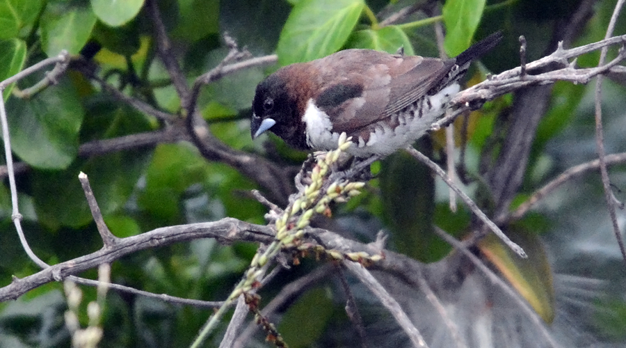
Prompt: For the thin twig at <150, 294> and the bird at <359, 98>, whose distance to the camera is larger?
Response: The bird.

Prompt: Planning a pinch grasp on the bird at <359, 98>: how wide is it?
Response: Approximately 39 millimeters.

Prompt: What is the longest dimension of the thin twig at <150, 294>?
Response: Approximately 45 millimeters.

